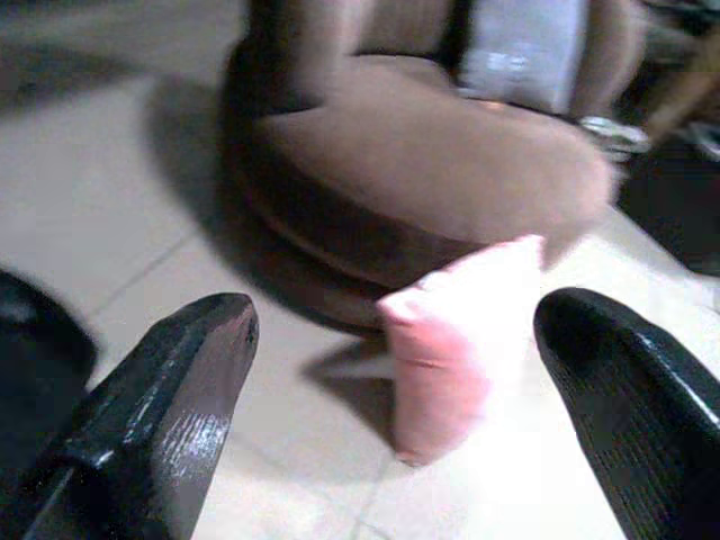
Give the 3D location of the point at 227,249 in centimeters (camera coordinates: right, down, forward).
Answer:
(-27.1, -4.1, 90.8)

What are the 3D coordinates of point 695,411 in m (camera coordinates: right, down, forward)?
(0.045, 0.019, 0.062)

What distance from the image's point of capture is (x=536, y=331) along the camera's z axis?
105 millimetres

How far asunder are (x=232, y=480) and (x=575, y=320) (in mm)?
688

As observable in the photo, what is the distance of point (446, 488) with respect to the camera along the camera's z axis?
2.502 ft

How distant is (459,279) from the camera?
62.5 centimetres

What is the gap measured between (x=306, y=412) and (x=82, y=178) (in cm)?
62.6

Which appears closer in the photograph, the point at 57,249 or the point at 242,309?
the point at 242,309

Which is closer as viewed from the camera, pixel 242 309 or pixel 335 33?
pixel 242 309

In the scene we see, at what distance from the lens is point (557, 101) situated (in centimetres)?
91.4

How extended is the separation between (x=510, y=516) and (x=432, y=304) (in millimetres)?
435

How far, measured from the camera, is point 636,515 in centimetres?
6.9

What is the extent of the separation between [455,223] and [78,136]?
2.634ft

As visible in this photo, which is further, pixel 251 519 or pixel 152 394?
pixel 251 519

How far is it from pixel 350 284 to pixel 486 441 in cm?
38.7

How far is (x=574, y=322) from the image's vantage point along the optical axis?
0.09 meters

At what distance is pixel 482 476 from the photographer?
795mm

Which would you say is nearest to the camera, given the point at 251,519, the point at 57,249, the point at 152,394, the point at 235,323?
the point at 152,394

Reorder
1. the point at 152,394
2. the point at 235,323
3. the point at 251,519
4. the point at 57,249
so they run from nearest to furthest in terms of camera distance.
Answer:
1. the point at 152,394
2. the point at 235,323
3. the point at 251,519
4. the point at 57,249

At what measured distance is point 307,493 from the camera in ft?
2.26

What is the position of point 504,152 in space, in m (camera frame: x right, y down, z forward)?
(0.234, -0.196, 0.761)

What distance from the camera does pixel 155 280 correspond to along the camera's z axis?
0.82m

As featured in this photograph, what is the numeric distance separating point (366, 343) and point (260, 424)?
0.26 m
